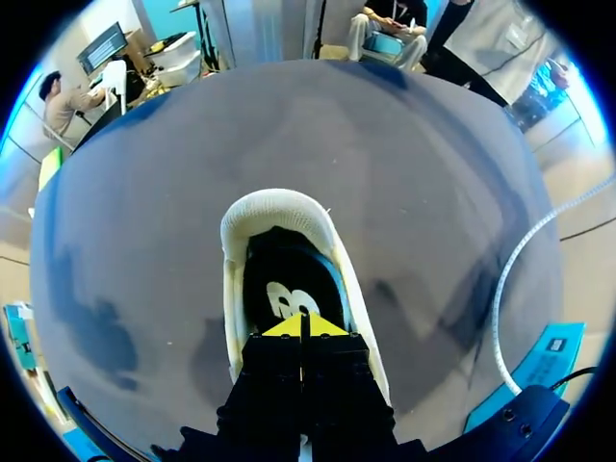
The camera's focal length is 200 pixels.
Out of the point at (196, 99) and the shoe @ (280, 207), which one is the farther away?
the point at (196, 99)
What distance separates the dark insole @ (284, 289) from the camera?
107 millimetres
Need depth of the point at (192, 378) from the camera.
150 millimetres
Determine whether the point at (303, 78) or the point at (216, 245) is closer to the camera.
the point at (216, 245)
